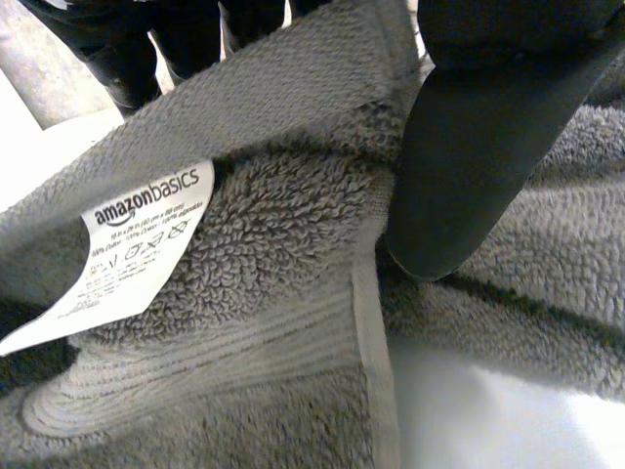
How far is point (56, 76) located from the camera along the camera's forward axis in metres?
0.623

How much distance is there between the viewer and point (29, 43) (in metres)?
0.594

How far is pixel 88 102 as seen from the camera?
2.128ft

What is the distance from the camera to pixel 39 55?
604 mm

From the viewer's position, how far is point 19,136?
59.6 centimetres

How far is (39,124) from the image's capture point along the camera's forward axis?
0.653 meters

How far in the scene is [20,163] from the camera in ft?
1.683

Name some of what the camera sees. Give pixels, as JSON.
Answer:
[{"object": "white care label", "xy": [126, 253]}]
